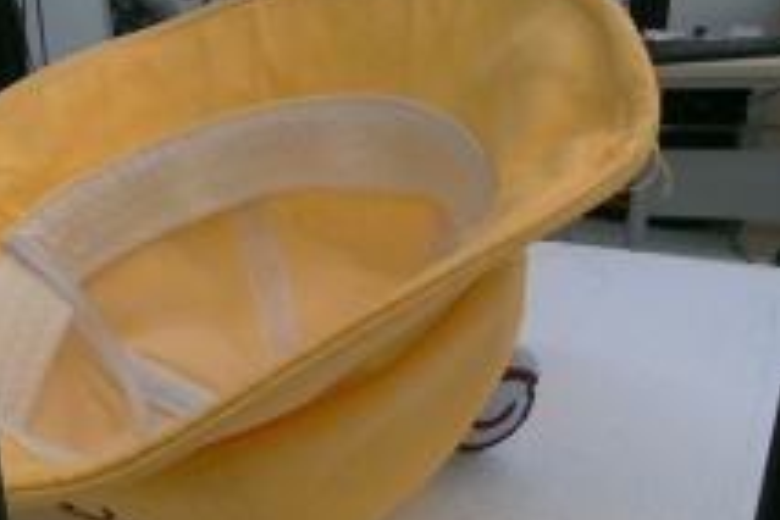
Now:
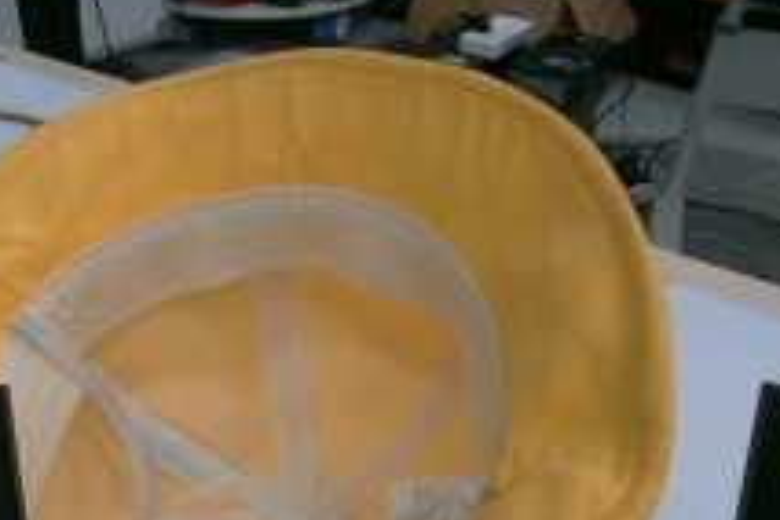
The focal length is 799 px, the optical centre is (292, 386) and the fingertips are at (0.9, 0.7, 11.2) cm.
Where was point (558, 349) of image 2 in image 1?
[533, 92]
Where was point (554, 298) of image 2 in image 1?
[522, 64]
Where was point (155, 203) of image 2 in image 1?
[136, 137]
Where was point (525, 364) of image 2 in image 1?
[505, 120]
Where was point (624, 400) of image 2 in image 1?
[603, 91]
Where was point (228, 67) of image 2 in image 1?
[195, 14]
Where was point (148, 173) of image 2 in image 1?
[128, 112]
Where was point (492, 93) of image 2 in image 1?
out of view
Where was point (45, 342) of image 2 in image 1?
[35, 259]
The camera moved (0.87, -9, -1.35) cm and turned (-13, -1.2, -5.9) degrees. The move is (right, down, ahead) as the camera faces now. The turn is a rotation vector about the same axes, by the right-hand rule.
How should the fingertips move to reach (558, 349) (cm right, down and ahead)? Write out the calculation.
In image 1: (533, 92)
Lens distortion: small
With the camera's turn undone = (533, 92) rotated by (13, 1.2, 5.9) degrees = (624, -107)
Disparity in y = -107 - 349 = -456 px
Pixels from centre = -107 - 386 = -493 px
Depth = (focal length × move down - pixels from centre × move ahead) / disparity = (799 × (-9) - (-493) × (-1.35)) / (-456) = (-7191 - 665.55) / (-456) = -7856.55 / (-456) = 17.2 cm
Right of the camera = (x - centre x) × depth / focal length = (558 - 292) × 17.2 / 799 = 5.7 cm
Down from the camera = (y - centre y) × depth / focal length = (349 - 386) × 17.2 / 799 = -0.8 cm
Offset = (right, down, depth) - fingertips = (5.7, -0.8, 17.2) - (0.9, 0.7, 11.2) = (4.8, -1.5, 6.0) cm
Is that point where the fingertips would close? no
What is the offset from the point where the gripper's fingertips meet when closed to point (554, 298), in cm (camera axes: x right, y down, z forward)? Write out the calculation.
In image 1: (522, 64)
Lens distortion: small
With the camera's turn undone = (522, 64) rotated by (13, 1.2, 5.9) degrees = (617, -144)
Disparity in y = -144 - 298 = -442 px
Pixels from centre = -144 - 386 = -530 px
Depth = (focal length × move down - pixels from centre × move ahead) / disparity = (799 × (-9) - (-530) × (-1.35)) / (-442) = (-7191 - 715.5) / (-442) = -7906.5 / (-442) = 17.9 cm
Right of the camera = (x - centre x) × depth / focal length = (554 - 292) × 17.9 / 799 = 5.9 cm
Down from the camera = (y - centre y) × depth / focal length = (298 - 386) × 17.9 / 799 = -2.0 cm
Offset = (right, down, depth) - fingertips = (5.9, -2.0, 17.9) - (0.9, 0.7, 11.2) = (5.0, -2.7, 6.7) cm
Is that point where the fingertips would close? no
